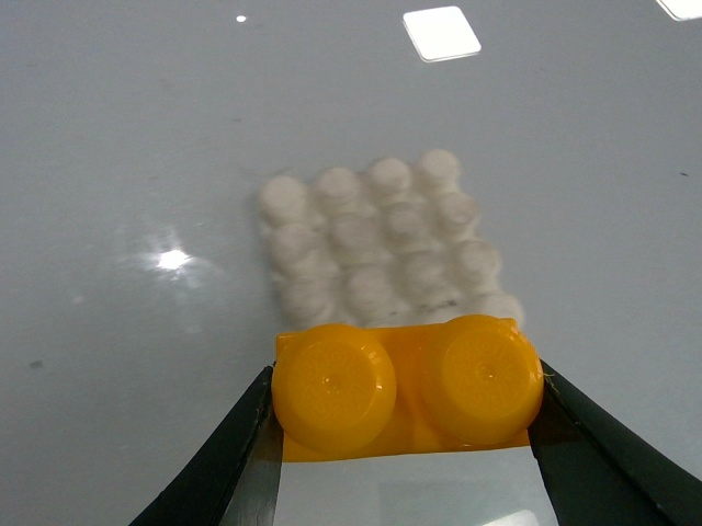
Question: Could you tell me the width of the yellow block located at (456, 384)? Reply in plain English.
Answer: The span of the yellow block located at (456, 384) from edge to edge is 2.7 cm.

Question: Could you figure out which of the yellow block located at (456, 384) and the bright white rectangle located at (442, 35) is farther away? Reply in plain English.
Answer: As for the yellow block located at (456, 384) and the bright white rectangle located at (442, 35), the farther away is the bright white rectangle.

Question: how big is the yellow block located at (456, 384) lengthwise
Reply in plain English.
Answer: A ruler laid along the yellow block located at (456, 384) would read about 5.3 cm.

